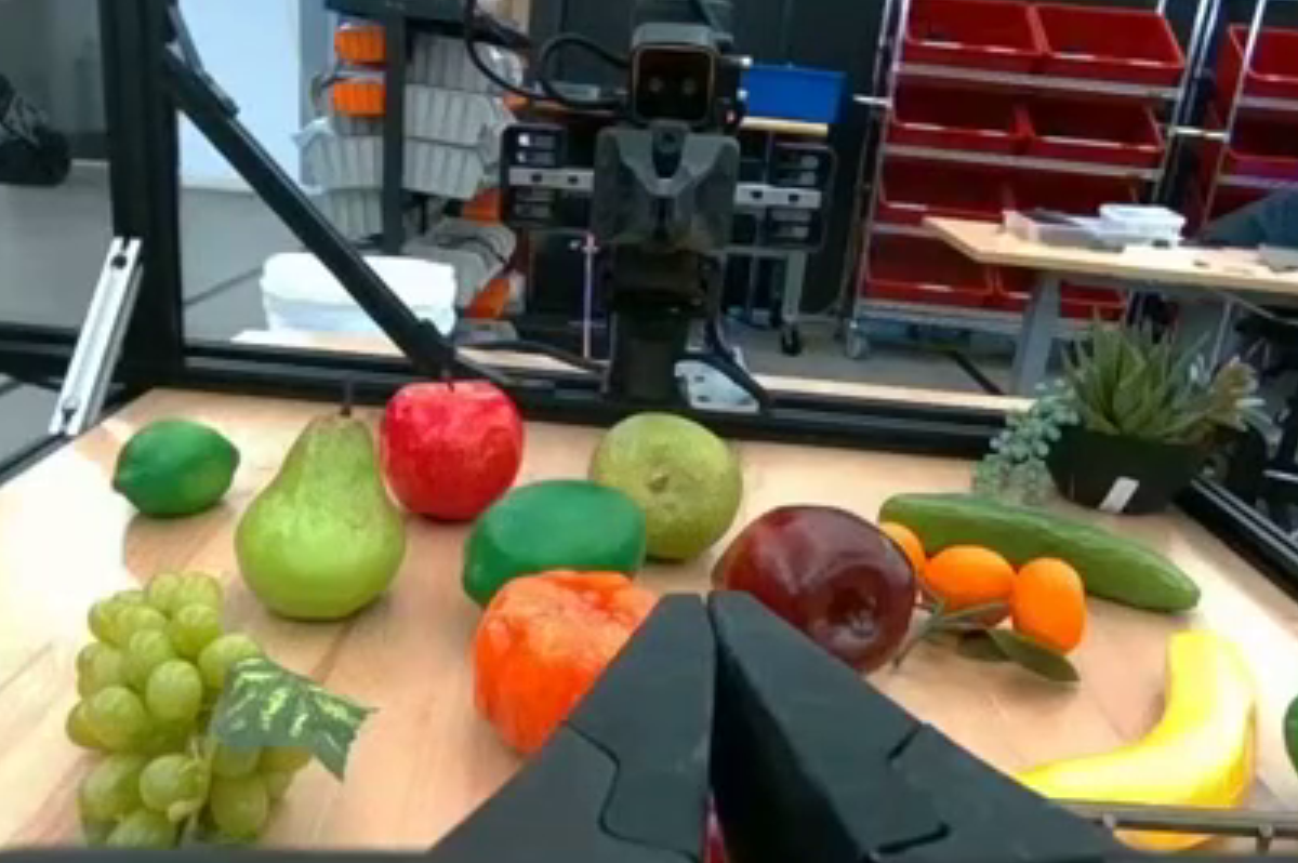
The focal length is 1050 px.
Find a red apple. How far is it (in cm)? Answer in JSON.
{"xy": [452, 420], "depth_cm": 55.4}
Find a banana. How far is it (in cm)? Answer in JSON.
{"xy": [1189, 767], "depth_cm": 35.7}
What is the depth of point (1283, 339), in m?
2.879
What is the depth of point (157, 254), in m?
0.730
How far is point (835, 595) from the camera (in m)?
0.419
